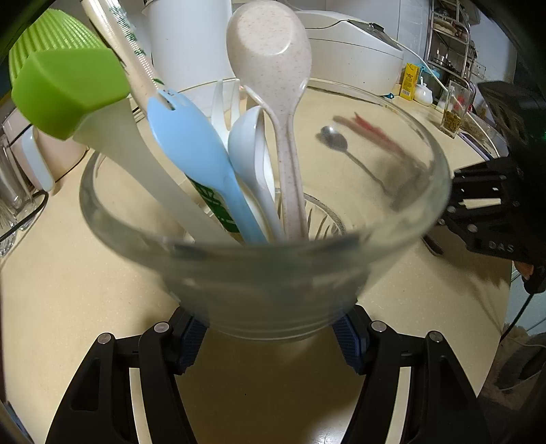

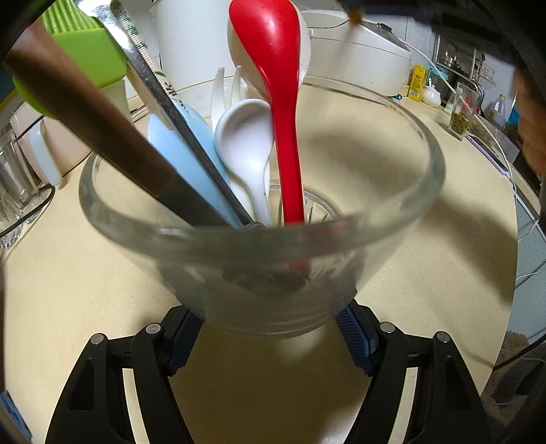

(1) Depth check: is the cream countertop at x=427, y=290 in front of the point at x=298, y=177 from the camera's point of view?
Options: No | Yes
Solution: No
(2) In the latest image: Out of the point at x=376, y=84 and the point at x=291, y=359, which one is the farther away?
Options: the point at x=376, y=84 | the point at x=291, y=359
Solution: the point at x=376, y=84
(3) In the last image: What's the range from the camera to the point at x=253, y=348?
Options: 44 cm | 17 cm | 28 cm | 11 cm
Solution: 11 cm
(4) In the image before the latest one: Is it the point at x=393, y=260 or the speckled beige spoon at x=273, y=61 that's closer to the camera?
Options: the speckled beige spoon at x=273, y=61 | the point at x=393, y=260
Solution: the speckled beige spoon at x=273, y=61
